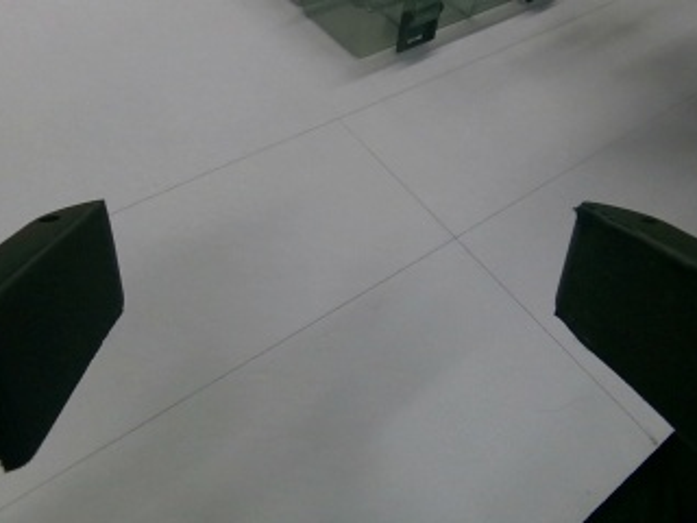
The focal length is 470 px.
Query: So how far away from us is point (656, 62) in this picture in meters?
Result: Roughly 0.321 m.
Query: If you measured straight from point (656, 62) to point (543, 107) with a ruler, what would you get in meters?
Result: Roughly 0.103 m.
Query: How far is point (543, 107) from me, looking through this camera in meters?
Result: Roughly 0.281 m.
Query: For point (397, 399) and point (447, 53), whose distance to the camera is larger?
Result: Point (447, 53).
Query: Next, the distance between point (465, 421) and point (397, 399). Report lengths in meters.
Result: Roughly 0.025 m.
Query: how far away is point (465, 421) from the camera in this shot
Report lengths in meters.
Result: Roughly 0.175 m.
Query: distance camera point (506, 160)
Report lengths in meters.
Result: Roughly 0.254 m.
